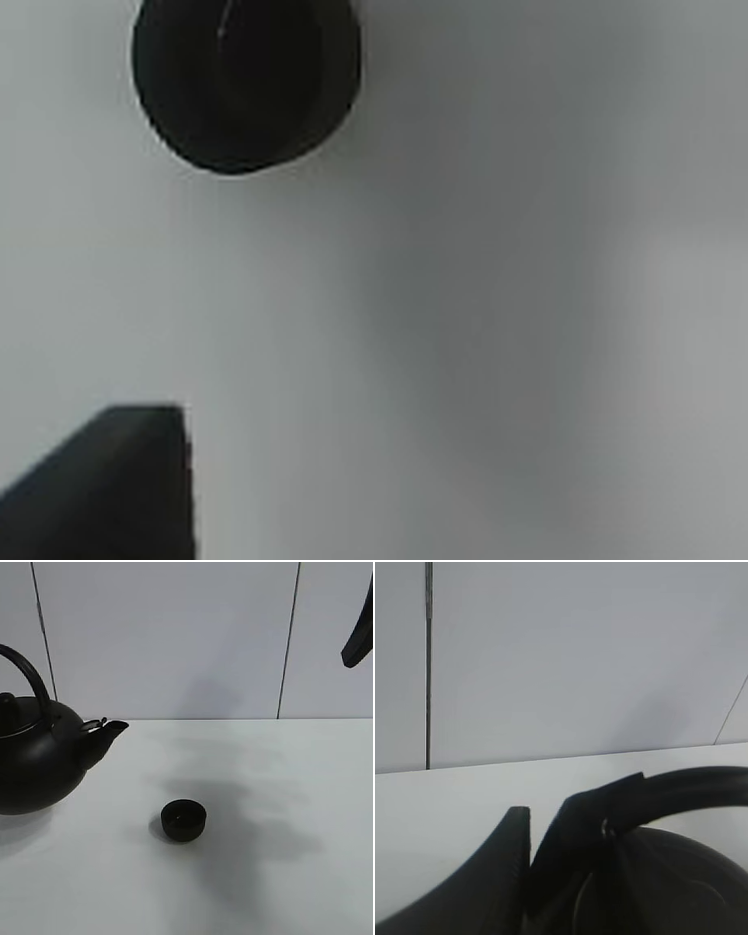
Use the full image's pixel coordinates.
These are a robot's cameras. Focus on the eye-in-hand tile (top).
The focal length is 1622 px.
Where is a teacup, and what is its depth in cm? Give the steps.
Pixel: (248, 53)
Endpoints: (131, 57), (362, 57)
Apparent size = 362 - 131 = 231 px
Real size ~ 4.6 cm
Depth = focal length * real size / apparent size = 1622 * 4.6 / 231 = 32.3 cm
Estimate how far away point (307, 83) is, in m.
0.32
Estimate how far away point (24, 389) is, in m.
0.38
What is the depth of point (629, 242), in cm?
33.2
